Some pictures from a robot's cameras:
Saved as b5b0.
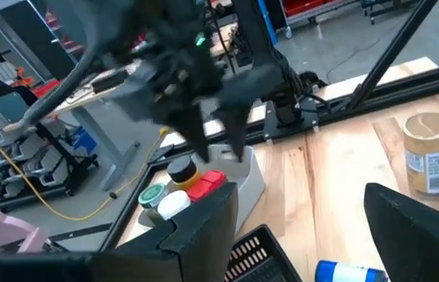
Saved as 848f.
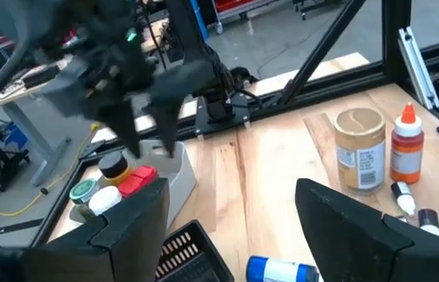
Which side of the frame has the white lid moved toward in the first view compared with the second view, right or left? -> Right
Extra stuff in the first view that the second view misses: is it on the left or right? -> Left
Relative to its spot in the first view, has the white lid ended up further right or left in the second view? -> Left
